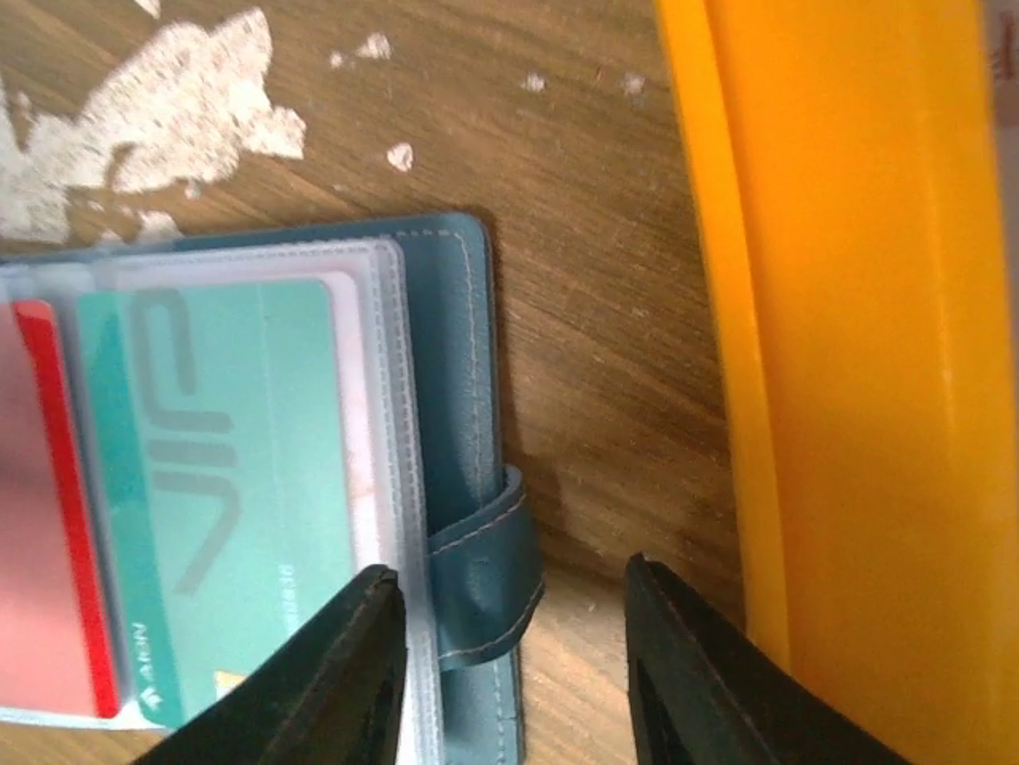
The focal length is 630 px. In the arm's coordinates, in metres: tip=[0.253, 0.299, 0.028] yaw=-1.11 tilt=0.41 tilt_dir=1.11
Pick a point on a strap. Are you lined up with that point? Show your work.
Strap: at (486, 557)
Going straight down, the gripper lands at: (523, 583)
Gap right in the image ≈ -0.005 m
Gap up in the image ≈ 0.005 m
Image right, in the arm's axes = (cos(yaw), sin(yaw)) = (cos(-1.11), sin(-1.11)) = (0.445, -0.896)
Image up, in the arm's axes = (-sin(yaw), cos(yaw)) = (0.896, 0.445)
Move = gap right × image right + gap up × image up = -0.005 × (0.445, -0.896) + 0.005 × (0.896, 0.445) = (0.002, 0.007) m
Target = tip + move = (0.253, 0.299) + (0.002, 0.007) = (0.255, 0.306) m
Distance to move = √(0.002² + 0.007²) = 0.007 m
Lined up (within 0.02 m)? 0.007 < 0.02, so yes
